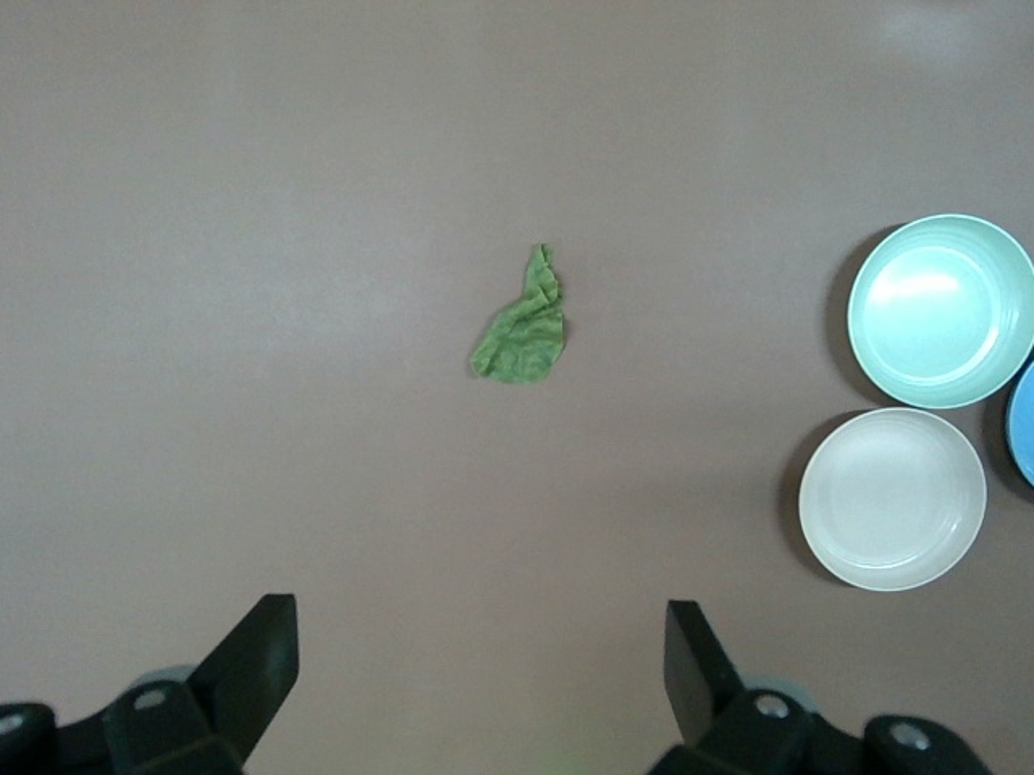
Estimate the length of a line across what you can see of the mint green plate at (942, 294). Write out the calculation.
True size ≈ 19.7 cm
Edge pixels: (941, 215), (941, 407)
Size in pixels = 407 - 215 = 192 px
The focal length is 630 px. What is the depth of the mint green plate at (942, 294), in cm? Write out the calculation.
Depth = focal length * true size / size in pixels = 630 * 19.7 / 192 = 64.6 cm
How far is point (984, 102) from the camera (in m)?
0.64
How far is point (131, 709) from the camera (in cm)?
10.2
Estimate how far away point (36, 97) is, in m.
0.64
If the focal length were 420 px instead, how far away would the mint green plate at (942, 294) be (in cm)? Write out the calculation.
Depth = focal length * true size / size in pixels = 420 * 19.7 / 192 = 43.1 cm
